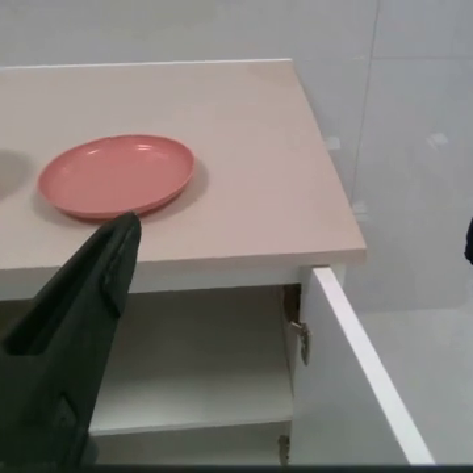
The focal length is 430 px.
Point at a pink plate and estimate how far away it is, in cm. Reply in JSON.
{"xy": [118, 175], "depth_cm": 49.9}
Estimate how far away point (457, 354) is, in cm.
111.7
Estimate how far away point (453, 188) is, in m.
1.101
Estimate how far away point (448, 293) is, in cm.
134.5
